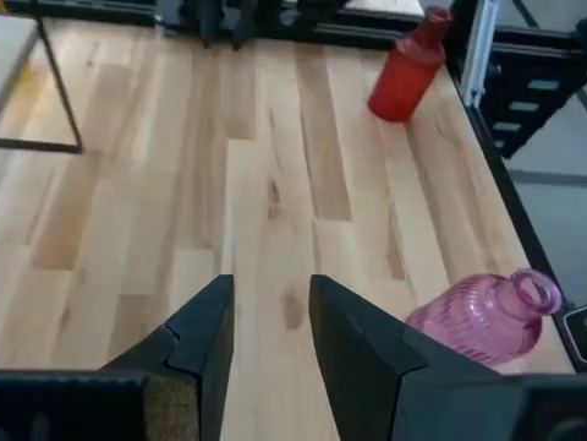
<question>Would packing the red vase at column 416, row 56 away shrink the tally of items right of the gripper in the camera's view?</question>
<answer>Yes</answer>
<question>If the picture loses rows of pixels from its top, does the red vase at column 416, row 56 outlast the ribbed pink vase at column 481, row 319?</question>
<answer>No</answer>
